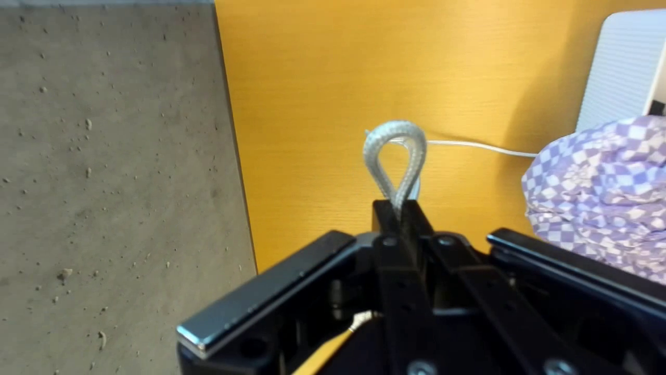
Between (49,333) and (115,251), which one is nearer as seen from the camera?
(49,333)

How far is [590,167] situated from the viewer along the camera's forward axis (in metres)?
0.472

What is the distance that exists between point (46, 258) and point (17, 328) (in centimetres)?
5.5

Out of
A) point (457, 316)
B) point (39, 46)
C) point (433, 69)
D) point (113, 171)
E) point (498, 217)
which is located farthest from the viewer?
point (498, 217)

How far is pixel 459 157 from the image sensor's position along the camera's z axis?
642 mm

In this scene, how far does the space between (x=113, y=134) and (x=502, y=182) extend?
577 millimetres

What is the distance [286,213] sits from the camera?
2.422ft

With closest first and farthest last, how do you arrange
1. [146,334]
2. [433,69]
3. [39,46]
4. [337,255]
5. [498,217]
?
[337,255], [39,46], [146,334], [433,69], [498,217]

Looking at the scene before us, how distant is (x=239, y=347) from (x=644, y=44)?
0.577 meters

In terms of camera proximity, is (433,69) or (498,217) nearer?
(433,69)

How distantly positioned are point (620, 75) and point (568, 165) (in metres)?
0.140

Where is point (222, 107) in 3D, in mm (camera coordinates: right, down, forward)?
(-185, -135, 635)

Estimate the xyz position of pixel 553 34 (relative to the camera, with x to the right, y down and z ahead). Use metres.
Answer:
(0.317, -0.224, 0.552)

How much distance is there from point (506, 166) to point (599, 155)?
0.177 metres

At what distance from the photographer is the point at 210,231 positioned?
612mm

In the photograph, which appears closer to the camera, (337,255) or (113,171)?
(337,255)

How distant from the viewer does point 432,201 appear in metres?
0.682

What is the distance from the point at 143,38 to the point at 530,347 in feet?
1.562

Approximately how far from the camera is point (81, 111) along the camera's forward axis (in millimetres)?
341

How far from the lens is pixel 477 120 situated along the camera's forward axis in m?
0.613

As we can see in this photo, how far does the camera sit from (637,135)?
0.440 metres

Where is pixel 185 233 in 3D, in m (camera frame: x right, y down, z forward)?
(-0.206, 0.062, 0.531)

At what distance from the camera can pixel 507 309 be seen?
0.290ft
